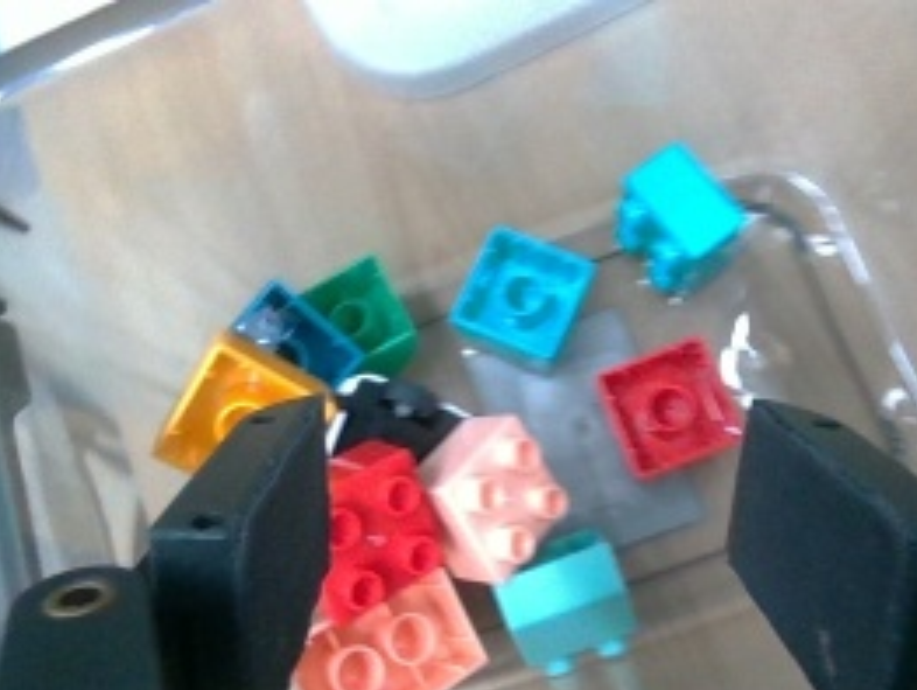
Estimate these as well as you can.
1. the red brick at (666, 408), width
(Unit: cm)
3.3 cm.
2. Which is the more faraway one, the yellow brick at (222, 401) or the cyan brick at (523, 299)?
The cyan brick.
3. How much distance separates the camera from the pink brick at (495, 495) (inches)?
7.5 in.
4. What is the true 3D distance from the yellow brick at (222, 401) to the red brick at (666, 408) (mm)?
119 mm.
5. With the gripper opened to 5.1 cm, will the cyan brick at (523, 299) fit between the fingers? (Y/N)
Y.
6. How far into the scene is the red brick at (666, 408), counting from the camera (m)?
0.214 m.
